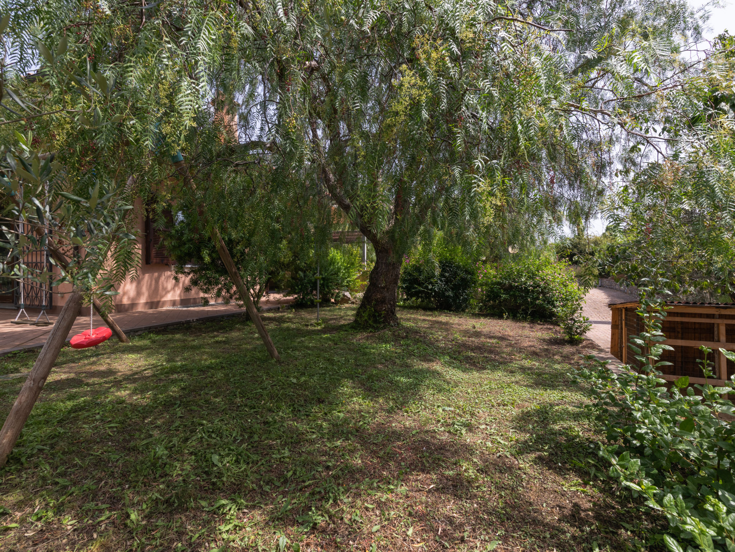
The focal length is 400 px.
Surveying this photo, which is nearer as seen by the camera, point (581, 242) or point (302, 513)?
point (302, 513)

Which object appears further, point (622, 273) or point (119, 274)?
point (622, 273)

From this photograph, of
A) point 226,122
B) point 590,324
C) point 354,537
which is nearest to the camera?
point 354,537

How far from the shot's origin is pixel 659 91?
13.1ft

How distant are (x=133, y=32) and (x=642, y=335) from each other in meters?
4.41

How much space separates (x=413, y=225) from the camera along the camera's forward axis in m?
5.07

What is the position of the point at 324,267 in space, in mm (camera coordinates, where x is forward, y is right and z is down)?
(10641, -1153, -225)

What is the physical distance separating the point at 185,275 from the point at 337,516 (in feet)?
24.8

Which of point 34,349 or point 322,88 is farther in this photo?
point 34,349

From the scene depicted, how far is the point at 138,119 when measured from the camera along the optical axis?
100 inches

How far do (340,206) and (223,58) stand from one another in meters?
3.15

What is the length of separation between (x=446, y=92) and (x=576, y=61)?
124 inches

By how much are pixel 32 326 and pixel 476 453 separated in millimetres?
8895

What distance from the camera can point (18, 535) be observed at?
2.37 metres

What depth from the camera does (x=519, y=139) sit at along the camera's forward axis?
134 inches

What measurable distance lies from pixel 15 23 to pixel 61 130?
71cm

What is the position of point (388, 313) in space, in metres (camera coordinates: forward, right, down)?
(7.95, 0.41, 0.75)

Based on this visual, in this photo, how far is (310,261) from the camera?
7637 millimetres

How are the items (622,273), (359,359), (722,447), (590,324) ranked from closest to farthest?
(722,447), (622,273), (359,359), (590,324)

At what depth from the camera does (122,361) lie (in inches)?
235

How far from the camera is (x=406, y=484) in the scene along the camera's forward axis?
2945 millimetres

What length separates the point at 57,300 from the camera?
933 cm

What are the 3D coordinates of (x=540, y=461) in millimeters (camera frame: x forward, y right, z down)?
(3264, 1413, 1516)
